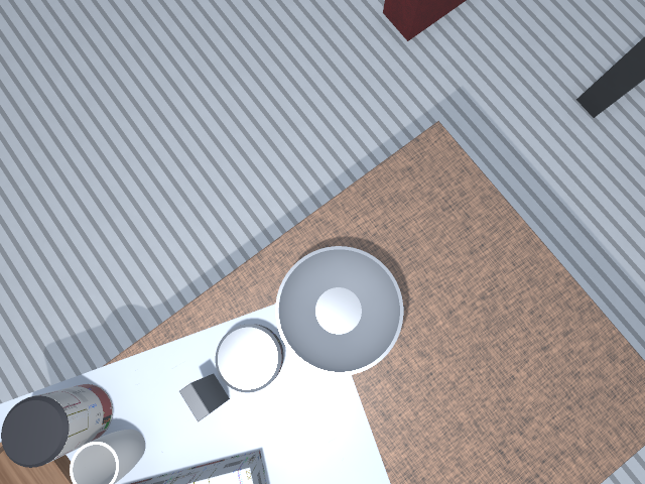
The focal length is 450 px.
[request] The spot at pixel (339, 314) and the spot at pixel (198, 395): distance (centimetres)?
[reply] roughly 20.7 centimeters
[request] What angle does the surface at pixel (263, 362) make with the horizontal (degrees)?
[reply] roughly 0 deg
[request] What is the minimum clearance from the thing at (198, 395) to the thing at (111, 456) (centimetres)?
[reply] roughly 9.7 centimeters
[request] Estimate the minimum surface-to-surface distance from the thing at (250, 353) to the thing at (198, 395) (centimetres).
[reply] roughly 1.2 centimeters
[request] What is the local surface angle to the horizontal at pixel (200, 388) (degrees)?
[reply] roughly 89 deg
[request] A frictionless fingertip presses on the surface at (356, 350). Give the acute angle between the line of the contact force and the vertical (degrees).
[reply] roughly 44 deg
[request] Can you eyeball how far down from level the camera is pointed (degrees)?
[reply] roughly 80 deg
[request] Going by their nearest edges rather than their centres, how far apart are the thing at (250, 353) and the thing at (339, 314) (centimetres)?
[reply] roughly 1.7 centimeters
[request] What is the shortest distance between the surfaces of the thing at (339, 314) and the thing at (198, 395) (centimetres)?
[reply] roughly 10.5 centimeters
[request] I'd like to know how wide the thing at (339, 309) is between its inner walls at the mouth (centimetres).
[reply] roughly 15.0 centimeters
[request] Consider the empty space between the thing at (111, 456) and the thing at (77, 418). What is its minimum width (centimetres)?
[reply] roughly 0.9 centimeters
